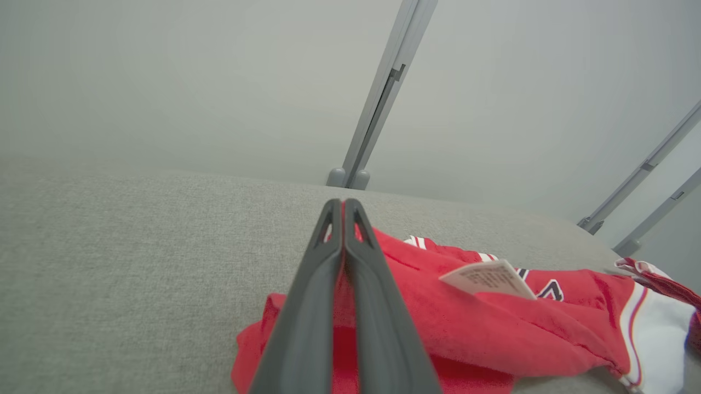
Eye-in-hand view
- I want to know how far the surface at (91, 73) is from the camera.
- It's about 42.4 cm away.
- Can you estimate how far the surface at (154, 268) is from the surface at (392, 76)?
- About 54.2 cm apart.
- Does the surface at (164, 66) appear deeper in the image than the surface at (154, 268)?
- Yep
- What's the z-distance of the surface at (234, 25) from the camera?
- Looks like 44.1 cm.
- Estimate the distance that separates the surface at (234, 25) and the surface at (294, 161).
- Roughly 28.4 cm.
